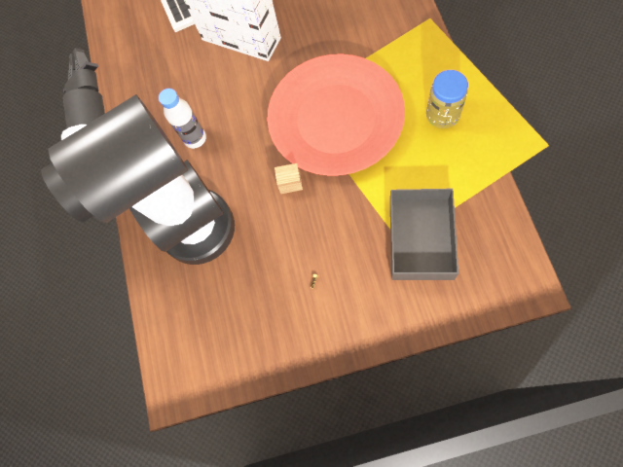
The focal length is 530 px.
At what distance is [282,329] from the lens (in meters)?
0.859

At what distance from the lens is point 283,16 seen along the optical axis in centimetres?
105.3

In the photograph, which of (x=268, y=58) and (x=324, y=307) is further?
(x=268, y=58)

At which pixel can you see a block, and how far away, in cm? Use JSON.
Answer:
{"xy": [288, 178], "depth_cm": 89.4}

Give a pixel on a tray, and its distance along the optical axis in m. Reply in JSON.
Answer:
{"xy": [422, 234], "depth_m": 0.878}

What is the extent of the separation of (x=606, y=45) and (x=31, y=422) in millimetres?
2058

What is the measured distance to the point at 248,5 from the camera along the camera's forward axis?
34.75 inches

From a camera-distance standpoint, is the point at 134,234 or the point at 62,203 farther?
the point at 134,234

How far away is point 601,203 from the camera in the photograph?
1.498 metres

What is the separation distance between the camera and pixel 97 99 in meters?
0.833

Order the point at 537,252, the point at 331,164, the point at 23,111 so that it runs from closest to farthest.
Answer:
1. the point at 537,252
2. the point at 331,164
3. the point at 23,111

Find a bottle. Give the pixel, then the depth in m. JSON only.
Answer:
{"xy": [182, 119], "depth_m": 0.889}

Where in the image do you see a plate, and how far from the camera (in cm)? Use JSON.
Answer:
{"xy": [336, 115], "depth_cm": 96.4}

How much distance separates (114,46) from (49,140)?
836 millimetres

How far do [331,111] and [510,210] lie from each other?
362 mm

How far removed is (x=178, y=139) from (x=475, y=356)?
95.1cm

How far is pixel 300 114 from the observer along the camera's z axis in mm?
973

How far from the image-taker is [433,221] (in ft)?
2.900

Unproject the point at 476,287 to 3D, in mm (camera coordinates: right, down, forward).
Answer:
(266, 87, 848)

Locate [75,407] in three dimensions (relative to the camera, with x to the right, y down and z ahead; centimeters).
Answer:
(-66.3, 48.8, 147.5)

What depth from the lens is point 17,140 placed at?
1771mm
